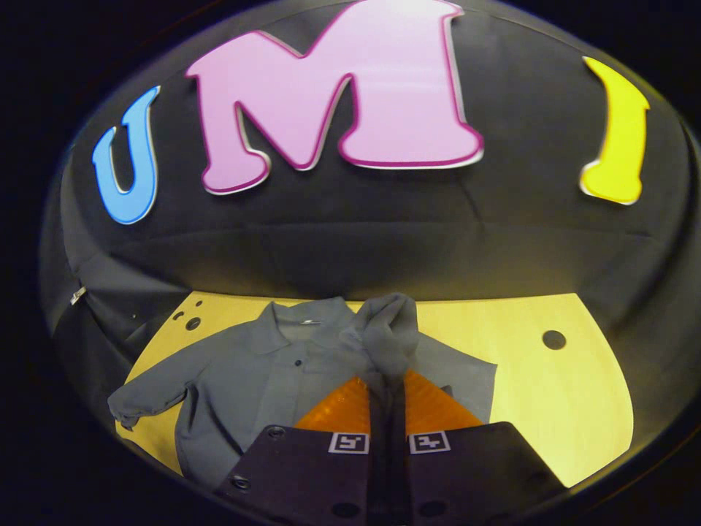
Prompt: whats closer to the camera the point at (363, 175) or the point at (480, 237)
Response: The point at (363, 175)

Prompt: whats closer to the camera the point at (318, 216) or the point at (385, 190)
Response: The point at (385, 190)

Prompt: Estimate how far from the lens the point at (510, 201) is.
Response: 14.1 centimeters

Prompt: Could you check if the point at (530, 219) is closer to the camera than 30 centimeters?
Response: Yes

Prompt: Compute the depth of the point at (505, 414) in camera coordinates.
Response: 12.5 centimeters

